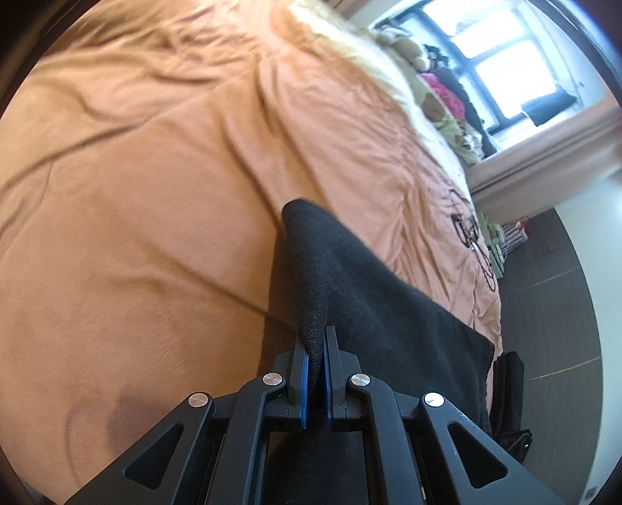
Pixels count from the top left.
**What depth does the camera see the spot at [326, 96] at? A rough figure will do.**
around 38 centimetres

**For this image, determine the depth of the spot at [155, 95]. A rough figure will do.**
around 18 centimetres

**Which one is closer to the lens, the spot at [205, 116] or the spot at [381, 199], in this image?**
the spot at [205, 116]

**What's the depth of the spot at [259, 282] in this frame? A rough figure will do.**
around 20 centimetres

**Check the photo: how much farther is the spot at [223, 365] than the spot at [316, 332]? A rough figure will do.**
around 5 centimetres

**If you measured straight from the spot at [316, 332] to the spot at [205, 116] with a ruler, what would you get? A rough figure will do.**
around 27 centimetres

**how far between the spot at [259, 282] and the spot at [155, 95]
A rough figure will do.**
around 26 centimetres

